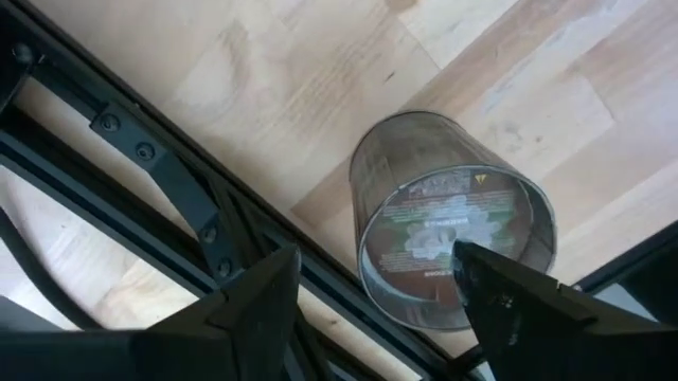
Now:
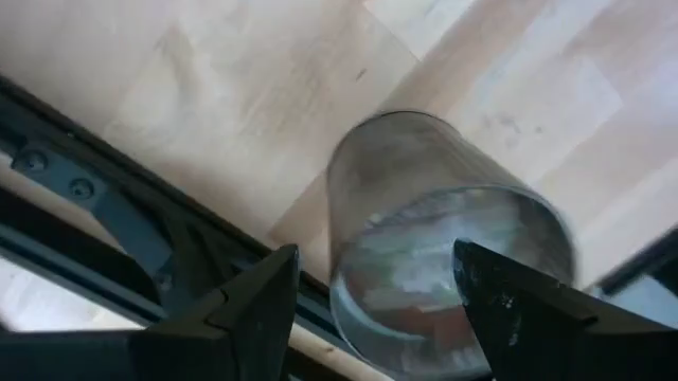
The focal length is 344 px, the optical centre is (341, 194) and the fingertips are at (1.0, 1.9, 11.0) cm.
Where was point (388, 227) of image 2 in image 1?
[406, 201]
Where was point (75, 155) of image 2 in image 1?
[142, 122]
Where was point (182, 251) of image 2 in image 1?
[225, 211]
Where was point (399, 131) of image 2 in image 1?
[419, 126]
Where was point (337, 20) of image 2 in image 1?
[374, 29]
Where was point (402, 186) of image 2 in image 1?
[419, 168]
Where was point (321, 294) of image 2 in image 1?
[333, 268]
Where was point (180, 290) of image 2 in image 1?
[222, 241]
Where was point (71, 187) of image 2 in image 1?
[137, 149]
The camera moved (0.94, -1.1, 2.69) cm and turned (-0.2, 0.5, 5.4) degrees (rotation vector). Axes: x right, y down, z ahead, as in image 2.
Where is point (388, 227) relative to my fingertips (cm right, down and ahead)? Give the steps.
Same point in image 1: (406, 201)
Lens distortion: small
Without the rotation = (406, 201) rotated by (0.2, -0.5, -5.4) degrees = (403, 194)
Shift in y = 194 - 227 = -33 px
Pixels from centre = 194 - 194 = 0 px
Depth = (focal length × move down - pixels from centre × move ahead) / shift = (344 × (-1.1) - 0 × 2.69) / (-33) = (-378.4 - 0) / (-33) = -378.4 / (-33) = 11.5 cm
Right of the camera = (x - centre x) × depth / focal length = (388 - 341) × 11.5 / 344 = 1.6 cm
Down from the camera = (y - centre y) × depth / focal length = (227 - 194) × 11.5 / 344 = 1.1 cm
Offset = (right, down, depth) - fingertips = (1.6, 1.1, 11.5) - (1.0, 1.9, 11.0) = (0.6, -0.8, 0.5) cm
Between the fingers? maybe
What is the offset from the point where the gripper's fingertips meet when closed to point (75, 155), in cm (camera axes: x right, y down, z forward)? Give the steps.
Same point in image 1: (142, 122)
Lens distortion: small
Without the rotation = (142, 122) rotated by (0.2, -0.5, -5.4) degrees = (132, 140)
Shift in x = 132 - 75 = 57 px
Pixels from centre = 132 - 341 = -209 px
Depth = (focal length × move right - pixels from centre × move ahead) / shift = (344 × 0.94 - (-209) × 2.69) / 57 = (323.36 - (-562.21)) / 57 = 885.57 / 57 = 15.5 cm
Right of the camera = (x - centre x) × depth / focal length = (75 - 341) × 15.5 / 344 = -12.0 cm
Down from the camera = (y - centre y) × depth / focal length = (155 - 194) × 15.5 / 344 = -1.8 cm
Offset = (right, down, depth) - fingertips = (-12.0, -1.8, 15.5) - (1.0, 1.9, 11.0) = (-13.0, -3.7, 4.5) cm
Between the fingers? no
